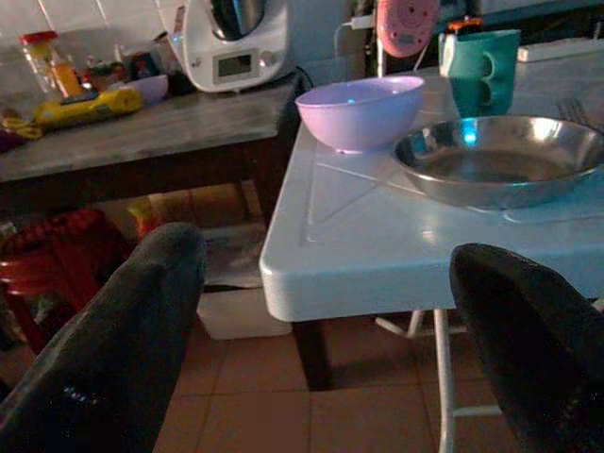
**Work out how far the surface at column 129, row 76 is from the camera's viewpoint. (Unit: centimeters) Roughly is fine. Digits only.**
115

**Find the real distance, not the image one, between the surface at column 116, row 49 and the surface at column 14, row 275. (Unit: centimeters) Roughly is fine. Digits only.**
71

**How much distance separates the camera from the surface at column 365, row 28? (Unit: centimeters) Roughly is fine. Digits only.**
93

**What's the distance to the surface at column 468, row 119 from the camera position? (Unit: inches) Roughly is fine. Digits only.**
14

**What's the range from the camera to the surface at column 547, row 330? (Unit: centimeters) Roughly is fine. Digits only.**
6

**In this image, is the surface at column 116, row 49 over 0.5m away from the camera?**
yes

